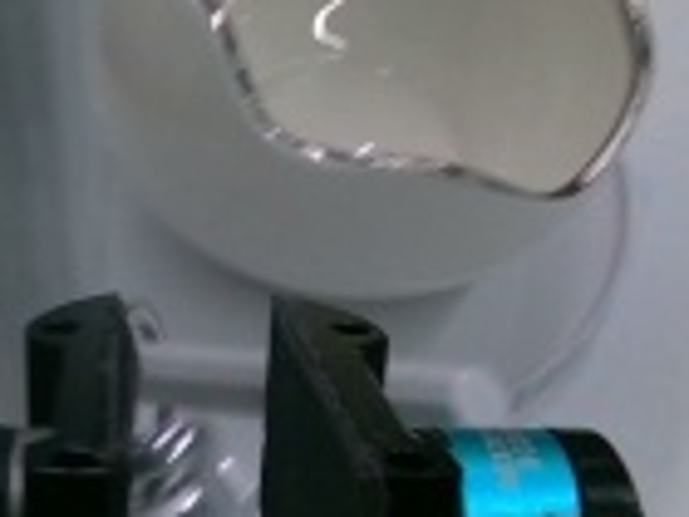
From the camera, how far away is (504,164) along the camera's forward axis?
30.6 cm

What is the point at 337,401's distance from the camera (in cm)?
9.0

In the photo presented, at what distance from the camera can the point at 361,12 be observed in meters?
0.304

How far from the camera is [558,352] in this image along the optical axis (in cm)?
29.1

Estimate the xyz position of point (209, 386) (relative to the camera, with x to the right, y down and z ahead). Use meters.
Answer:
(-0.034, 0.032, 0.263)

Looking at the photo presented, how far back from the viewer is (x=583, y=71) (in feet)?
0.942

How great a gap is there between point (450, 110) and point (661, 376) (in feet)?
0.300

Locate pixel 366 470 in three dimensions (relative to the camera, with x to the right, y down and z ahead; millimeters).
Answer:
(1, 16, 81)

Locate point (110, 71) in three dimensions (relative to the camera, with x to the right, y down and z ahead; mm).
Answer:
(-52, -42, 235)

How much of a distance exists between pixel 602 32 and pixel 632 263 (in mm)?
74

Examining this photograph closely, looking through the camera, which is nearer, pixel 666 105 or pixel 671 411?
pixel 671 411

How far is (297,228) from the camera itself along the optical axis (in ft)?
0.772

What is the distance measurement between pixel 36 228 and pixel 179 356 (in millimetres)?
164

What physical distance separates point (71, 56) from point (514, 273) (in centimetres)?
22.3

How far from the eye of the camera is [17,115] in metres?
0.092

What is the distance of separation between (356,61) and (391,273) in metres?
0.082

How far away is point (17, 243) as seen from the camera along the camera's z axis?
99 mm

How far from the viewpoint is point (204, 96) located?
0.218 metres
